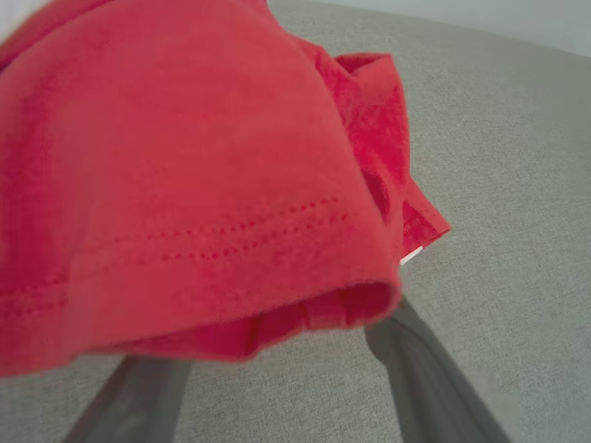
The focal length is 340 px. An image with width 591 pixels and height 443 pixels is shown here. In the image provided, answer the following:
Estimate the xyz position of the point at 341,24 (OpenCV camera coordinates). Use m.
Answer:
(0.041, -0.179, 0.298)

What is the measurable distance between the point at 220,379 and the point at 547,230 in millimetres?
285

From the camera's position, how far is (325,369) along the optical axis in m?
0.158

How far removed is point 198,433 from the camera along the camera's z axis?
13.3 cm

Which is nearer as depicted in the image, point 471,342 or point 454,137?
point 471,342

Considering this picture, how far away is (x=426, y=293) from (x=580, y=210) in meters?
0.224

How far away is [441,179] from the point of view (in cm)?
25.3

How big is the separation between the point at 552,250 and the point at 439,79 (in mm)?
186

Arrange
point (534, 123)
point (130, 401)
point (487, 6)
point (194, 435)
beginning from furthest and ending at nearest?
point (487, 6), point (534, 123), point (194, 435), point (130, 401)

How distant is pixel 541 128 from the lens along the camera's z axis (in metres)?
0.342

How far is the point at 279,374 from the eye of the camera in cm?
15.1

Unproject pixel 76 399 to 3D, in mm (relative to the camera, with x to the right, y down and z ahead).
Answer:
(-86, 70, 126)

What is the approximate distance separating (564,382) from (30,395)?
0.302 m

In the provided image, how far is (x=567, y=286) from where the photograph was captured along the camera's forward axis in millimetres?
251

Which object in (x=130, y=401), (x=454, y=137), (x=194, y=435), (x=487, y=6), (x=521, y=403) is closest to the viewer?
(x=130, y=401)

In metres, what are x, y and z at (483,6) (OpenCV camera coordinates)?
(0.251, -0.288, 0.427)

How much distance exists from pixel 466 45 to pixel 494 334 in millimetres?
335

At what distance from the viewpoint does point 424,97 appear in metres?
0.293

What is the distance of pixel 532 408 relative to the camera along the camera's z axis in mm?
193

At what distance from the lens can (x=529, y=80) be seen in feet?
1.278

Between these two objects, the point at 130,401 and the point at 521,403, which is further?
the point at 521,403

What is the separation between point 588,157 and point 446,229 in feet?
0.892

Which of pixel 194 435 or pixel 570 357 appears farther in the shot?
pixel 570 357
